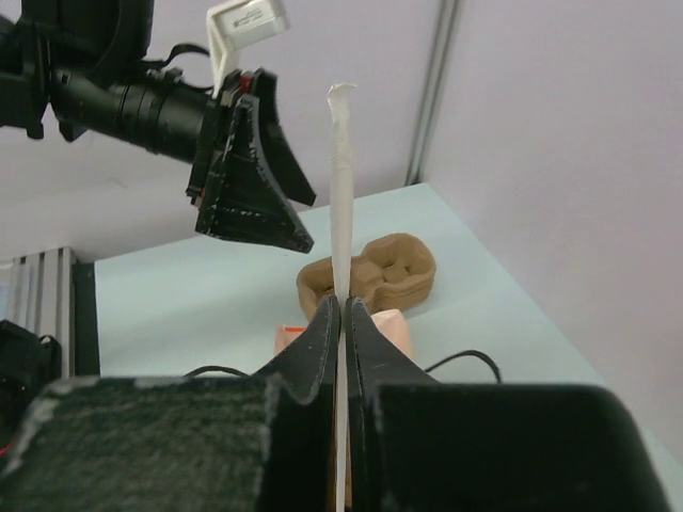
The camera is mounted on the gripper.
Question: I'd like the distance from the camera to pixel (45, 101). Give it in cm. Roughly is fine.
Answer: 28 centimetres

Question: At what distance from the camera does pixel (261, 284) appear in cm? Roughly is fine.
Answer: 73 centimetres

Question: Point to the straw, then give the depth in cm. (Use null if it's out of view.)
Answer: (342, 181), 13 centimetres

